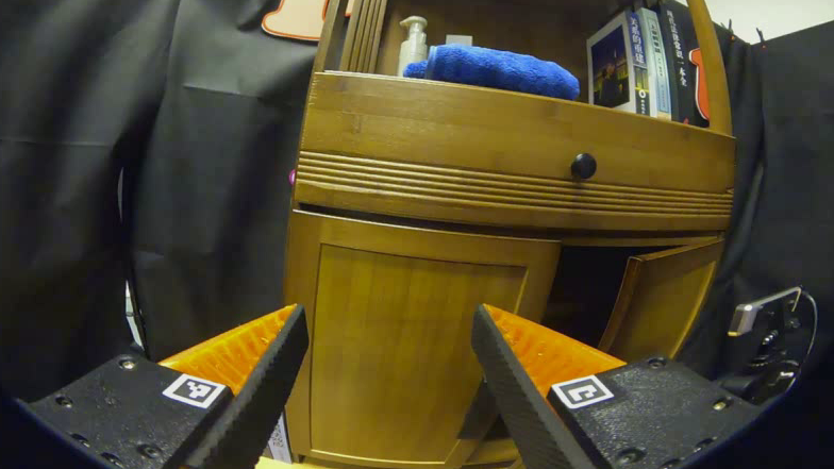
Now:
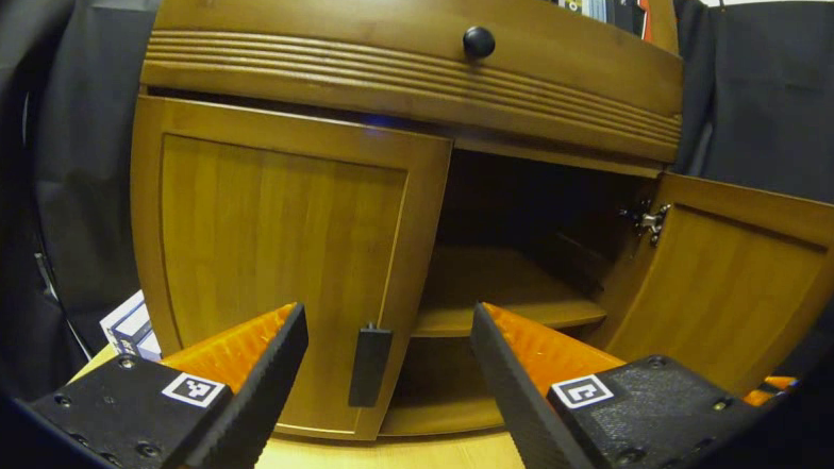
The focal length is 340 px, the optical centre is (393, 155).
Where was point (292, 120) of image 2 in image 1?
[439, 235]
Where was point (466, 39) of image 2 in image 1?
[574, 164]
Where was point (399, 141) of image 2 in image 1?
[523, 247]
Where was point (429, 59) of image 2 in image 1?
[544, 180]
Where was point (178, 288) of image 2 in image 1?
[321, 364]
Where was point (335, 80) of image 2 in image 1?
[473, 202]
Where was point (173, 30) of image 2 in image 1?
[324, 153]
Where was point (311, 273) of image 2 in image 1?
[445, 348]
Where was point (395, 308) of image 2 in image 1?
hidden
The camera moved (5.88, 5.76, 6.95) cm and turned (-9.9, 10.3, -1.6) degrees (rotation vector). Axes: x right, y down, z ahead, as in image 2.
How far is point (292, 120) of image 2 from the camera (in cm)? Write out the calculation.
In image 1: (439, 235)
Lens distortion: too large to triangulate
Depth by eye ≈ 23.7 cm
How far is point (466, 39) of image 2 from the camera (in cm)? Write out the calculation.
In image 1: (574, 164)
Lens distortion: too large to triangulate
Depth by eye ≈ 23.5 cm
